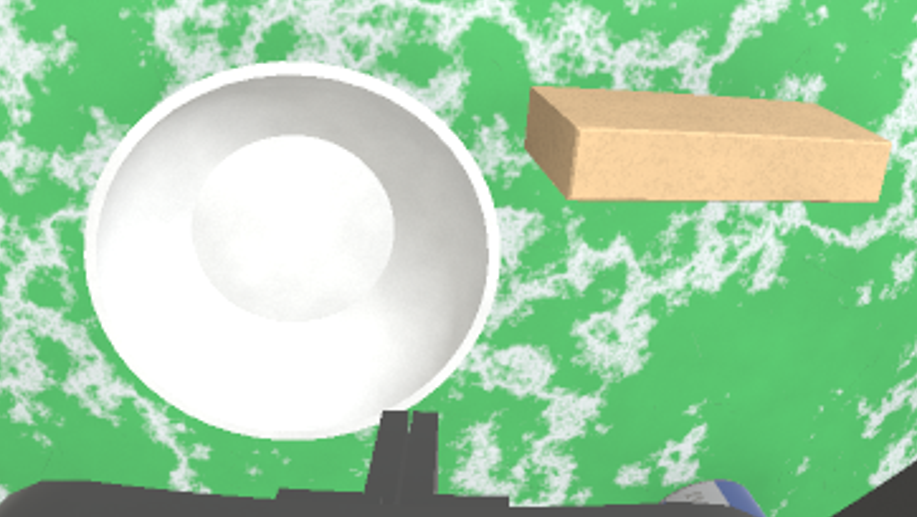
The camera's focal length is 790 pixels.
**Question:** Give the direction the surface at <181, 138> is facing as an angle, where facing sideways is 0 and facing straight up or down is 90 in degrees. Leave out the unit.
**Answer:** 46

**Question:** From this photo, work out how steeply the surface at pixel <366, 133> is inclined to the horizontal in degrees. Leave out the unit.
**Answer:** 37

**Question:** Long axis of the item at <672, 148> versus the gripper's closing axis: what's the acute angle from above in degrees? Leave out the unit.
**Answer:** 4

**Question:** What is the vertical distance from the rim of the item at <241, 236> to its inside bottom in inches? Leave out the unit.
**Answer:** 1.1

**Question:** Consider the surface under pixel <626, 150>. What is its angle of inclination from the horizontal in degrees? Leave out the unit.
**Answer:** 0

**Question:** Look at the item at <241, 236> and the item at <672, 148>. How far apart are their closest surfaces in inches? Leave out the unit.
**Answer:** 0.7

